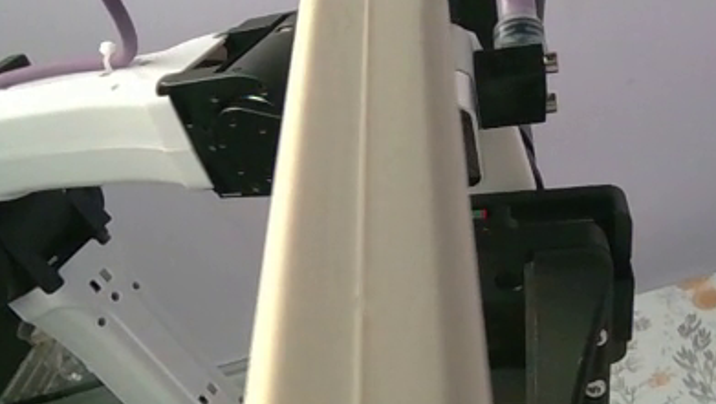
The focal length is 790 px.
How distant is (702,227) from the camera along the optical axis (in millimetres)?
786

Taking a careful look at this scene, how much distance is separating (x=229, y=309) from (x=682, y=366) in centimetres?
48.7

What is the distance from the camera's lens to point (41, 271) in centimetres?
46.7

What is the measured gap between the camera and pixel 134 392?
506mm

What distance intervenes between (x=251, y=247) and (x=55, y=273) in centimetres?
39.1

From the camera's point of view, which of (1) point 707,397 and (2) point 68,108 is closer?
(2) point 68,108

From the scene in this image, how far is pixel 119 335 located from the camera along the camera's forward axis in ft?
1.622

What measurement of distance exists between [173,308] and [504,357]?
2.369 feet

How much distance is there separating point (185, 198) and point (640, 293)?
493mm

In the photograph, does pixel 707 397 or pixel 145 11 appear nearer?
pixel 707 397

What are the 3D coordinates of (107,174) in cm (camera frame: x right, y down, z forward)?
(-12.0, -1.3, 38.0)

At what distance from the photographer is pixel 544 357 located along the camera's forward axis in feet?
0.628

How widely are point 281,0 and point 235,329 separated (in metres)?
0.399

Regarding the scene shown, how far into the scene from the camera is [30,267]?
1.513 feet

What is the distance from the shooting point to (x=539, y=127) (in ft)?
2.464

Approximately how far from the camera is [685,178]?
0.762m

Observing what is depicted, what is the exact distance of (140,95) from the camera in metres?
0.342

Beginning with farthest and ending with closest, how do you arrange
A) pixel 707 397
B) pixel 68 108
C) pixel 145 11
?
pixel 145 11
pixel 707 397
pixel 68 108

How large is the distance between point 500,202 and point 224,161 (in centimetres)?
14.2

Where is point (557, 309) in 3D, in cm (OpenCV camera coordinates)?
(5.1, 2.7, 19.9)

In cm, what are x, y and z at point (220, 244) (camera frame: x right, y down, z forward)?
(-14.8, 4.6, 85.8)

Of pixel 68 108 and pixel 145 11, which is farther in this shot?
pixel 145 11

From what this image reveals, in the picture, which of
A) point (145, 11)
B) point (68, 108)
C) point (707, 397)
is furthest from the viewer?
point (145, 11)
